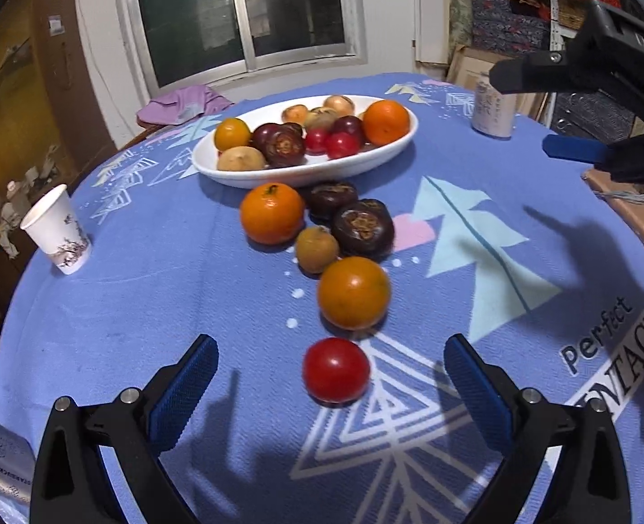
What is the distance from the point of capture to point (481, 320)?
0.138m

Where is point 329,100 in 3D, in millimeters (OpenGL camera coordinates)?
(9, 217, -329)

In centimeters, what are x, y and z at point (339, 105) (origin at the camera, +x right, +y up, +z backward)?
(2.2, 20.7, -32.5)

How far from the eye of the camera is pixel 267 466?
0.333 ft

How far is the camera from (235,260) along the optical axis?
195mm

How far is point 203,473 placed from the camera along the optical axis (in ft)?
0.321

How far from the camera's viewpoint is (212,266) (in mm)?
193

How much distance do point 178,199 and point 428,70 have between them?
1582 millimetres

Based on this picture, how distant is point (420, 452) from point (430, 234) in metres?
0.145

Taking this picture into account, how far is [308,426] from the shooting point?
0.115 metres

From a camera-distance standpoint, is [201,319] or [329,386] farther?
[201,319]

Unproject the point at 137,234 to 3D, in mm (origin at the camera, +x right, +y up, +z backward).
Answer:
(-192, 29, -242)

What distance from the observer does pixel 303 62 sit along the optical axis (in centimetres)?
115.0

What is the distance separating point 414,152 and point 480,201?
10.6cm

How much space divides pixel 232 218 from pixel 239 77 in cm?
128.3

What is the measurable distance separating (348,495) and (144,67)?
1.676 meters

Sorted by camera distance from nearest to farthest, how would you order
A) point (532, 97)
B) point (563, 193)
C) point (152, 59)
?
point (563, 193) → point (532, 97) → point (152, 59)

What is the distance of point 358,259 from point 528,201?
0.198 meters

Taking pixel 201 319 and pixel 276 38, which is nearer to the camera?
pixel 201 319

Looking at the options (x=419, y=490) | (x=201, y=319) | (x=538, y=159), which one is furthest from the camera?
(x=538, y=159)

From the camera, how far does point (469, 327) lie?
0.137 meters

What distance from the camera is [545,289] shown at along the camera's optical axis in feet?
0.464
